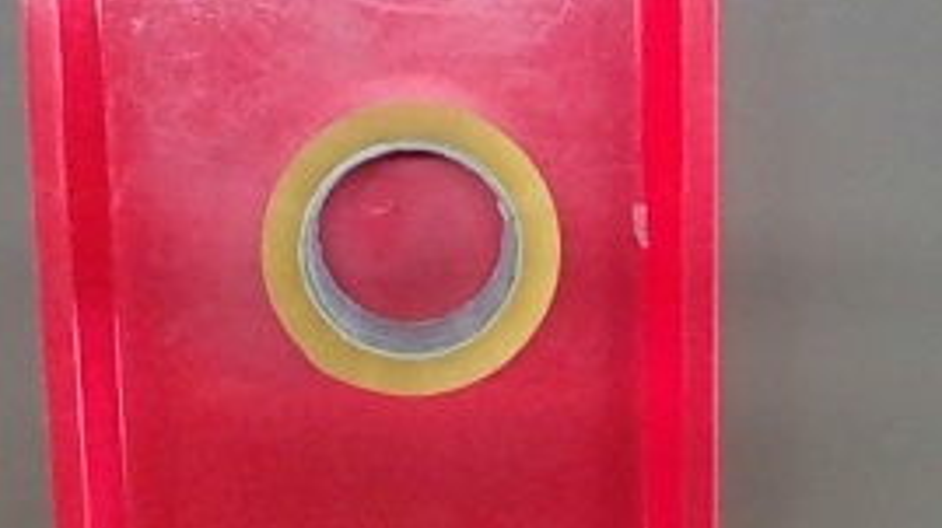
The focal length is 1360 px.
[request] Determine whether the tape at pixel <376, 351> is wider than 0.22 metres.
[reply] no
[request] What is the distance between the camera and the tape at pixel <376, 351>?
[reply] 51.1 centimetres
